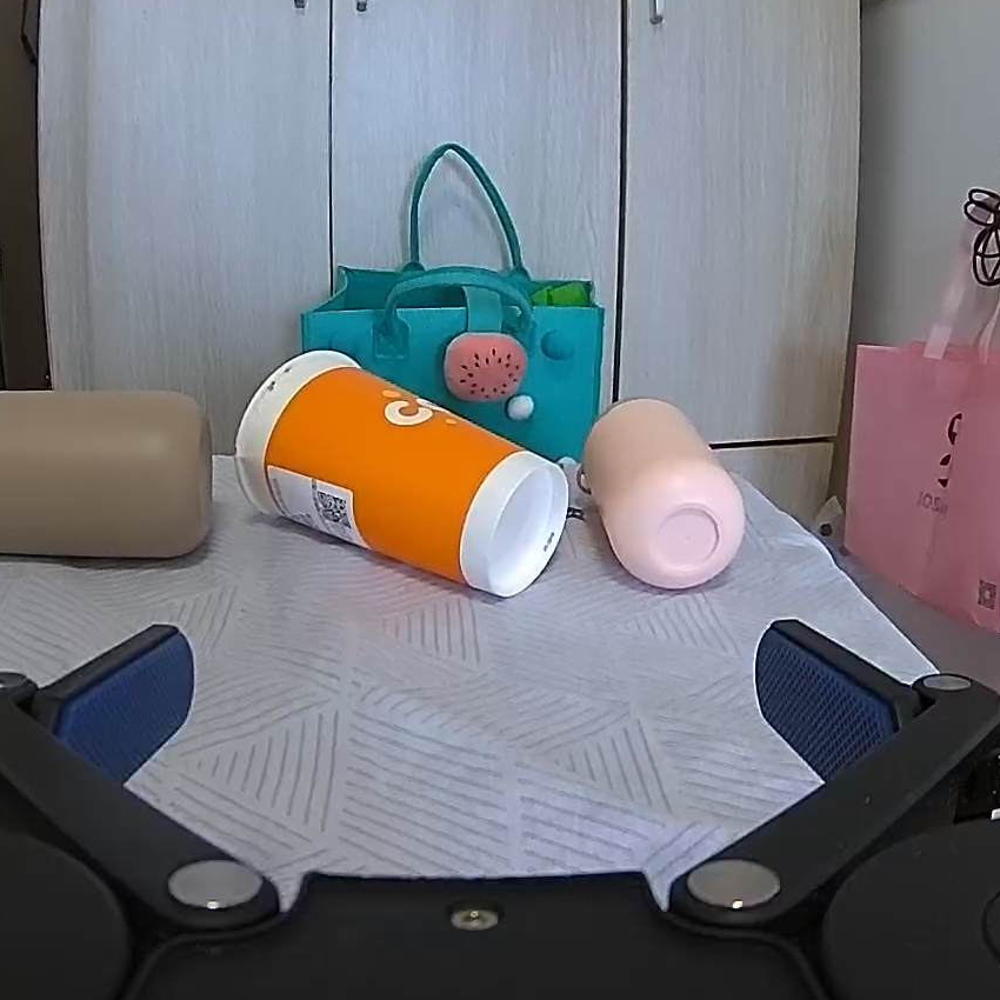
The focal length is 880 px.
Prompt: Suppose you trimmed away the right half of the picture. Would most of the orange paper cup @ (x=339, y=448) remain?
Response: yes

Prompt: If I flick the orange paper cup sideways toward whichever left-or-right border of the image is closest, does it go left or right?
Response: left

